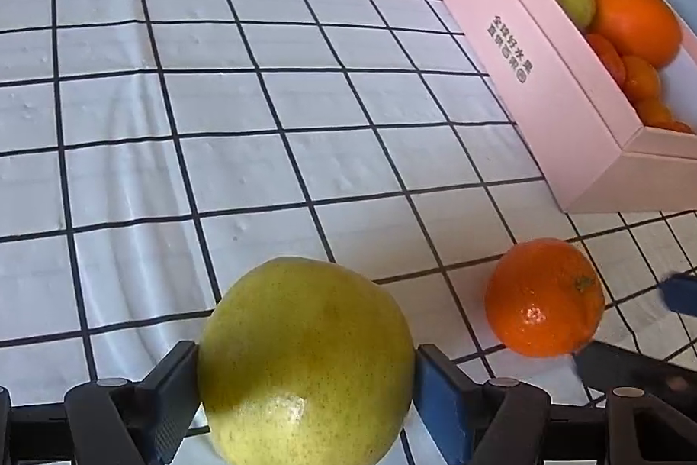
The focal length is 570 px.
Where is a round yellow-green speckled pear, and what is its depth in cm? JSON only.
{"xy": [303, 377], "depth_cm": 12.2}
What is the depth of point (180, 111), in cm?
23.7
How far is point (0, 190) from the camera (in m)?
0.191
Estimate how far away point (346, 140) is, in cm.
25.7
